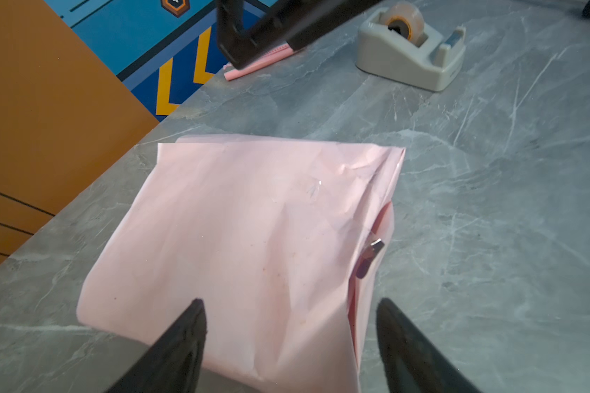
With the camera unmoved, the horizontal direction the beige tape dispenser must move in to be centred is left.
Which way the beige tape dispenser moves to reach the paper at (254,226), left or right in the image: left.
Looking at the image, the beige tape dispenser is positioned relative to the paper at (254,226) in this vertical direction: up.
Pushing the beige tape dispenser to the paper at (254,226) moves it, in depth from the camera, closer
